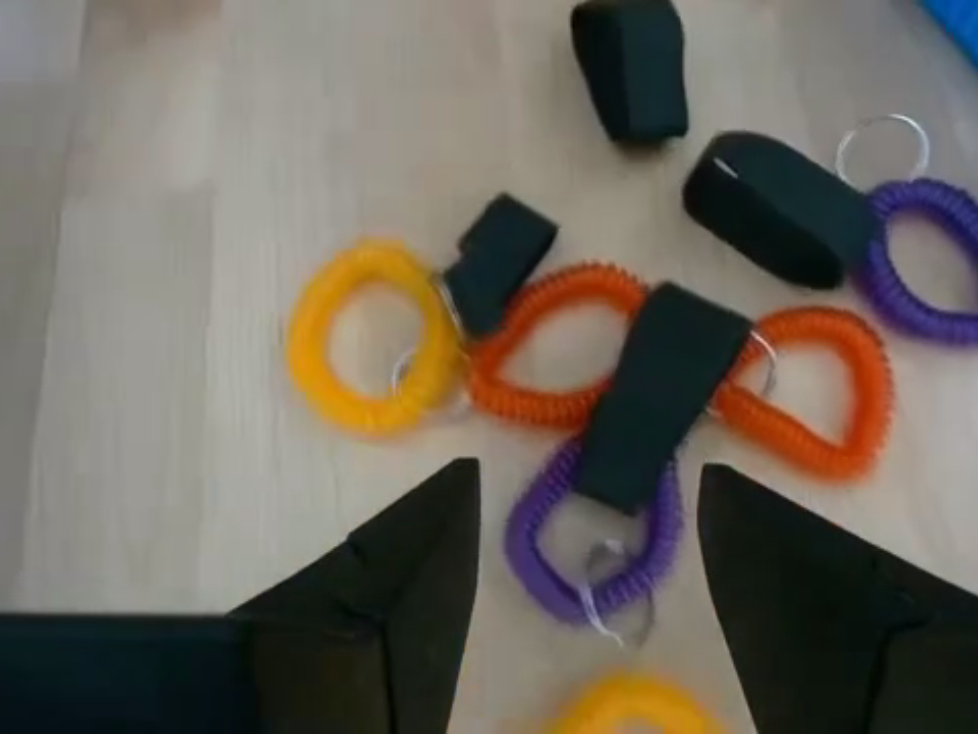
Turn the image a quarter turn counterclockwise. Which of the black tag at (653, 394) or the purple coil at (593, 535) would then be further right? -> the purple coil
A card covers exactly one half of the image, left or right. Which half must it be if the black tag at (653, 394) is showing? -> left
